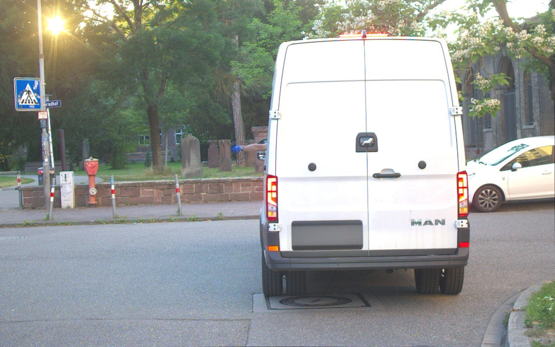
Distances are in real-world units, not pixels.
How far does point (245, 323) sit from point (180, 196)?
16927 mm

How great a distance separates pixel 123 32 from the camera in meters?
46.3

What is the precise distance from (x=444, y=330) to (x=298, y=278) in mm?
1882

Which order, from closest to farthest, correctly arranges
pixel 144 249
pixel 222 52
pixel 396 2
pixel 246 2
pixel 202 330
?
pixel 202 330
pixel 144 249
pixel 396 2
pixel 222 52
pixel 246 2

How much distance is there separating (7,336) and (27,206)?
753 inches

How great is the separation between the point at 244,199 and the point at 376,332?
1720 centimetres

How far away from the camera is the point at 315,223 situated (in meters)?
9.08

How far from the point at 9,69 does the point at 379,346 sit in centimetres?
6249

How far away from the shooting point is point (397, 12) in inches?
889

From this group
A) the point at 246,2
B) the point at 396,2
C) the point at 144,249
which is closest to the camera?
the point at 144,249

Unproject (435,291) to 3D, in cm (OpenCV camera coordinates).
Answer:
(162, 122, 1001)

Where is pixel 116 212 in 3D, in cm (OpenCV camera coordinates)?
(-384, 102, 2390)

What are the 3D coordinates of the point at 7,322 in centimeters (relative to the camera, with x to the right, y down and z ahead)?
(-245, 138, 903)

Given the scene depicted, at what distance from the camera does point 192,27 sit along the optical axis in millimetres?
41118

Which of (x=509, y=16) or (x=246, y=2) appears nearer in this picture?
(x=509, y=16)

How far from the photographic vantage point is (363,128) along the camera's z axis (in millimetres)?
9025

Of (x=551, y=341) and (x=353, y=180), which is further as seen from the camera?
(x=353, y=180)

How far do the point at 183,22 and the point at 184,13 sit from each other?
41 centimetres

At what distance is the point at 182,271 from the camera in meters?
12.6

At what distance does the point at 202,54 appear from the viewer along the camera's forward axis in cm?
4149

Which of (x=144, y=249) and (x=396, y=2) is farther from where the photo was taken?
(x=396, y=2)

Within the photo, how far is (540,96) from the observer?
41657mm

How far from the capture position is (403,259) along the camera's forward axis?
9.02m
